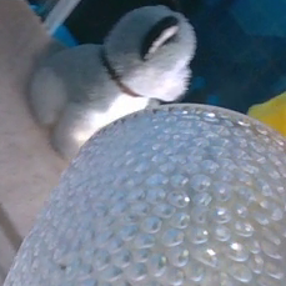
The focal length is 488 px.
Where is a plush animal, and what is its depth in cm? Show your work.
Position in the image: (118, 73)
Endpoints: (33, 116), (193, 28)
Size in the image = √((193 - 33)² + (116 - 28)²) = 183 px
Real size ≈ 23.6 cm
Depth = focal length · real size / size in the image = 488 · 23.6 / 183 = 62.9 cm
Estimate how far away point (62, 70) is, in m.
0.625
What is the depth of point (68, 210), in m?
0.083
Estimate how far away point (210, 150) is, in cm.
8.8
